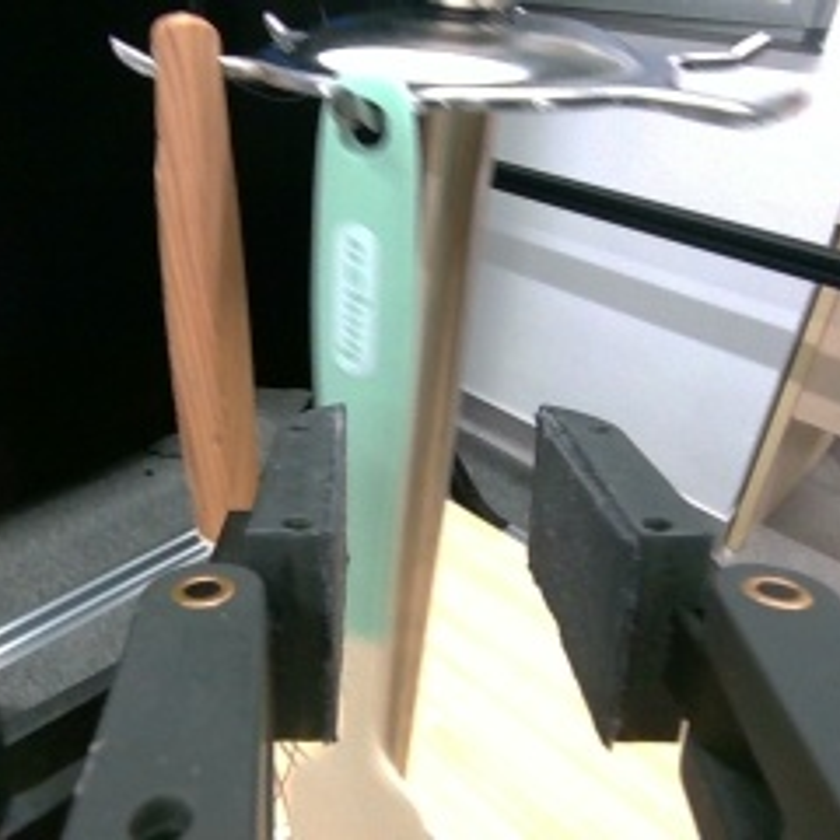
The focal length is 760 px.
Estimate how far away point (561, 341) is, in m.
1.61
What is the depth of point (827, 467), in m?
1.77
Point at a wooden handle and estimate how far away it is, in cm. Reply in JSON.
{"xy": [204, 281], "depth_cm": 16.6}
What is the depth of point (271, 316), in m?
1.68
